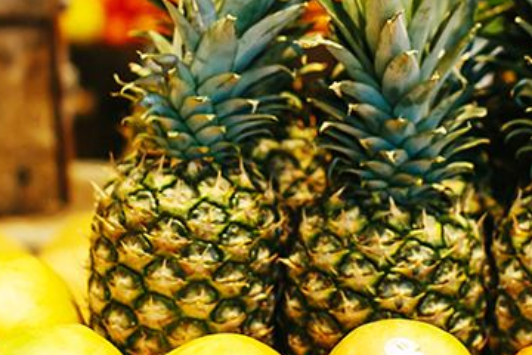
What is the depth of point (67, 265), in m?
0.92
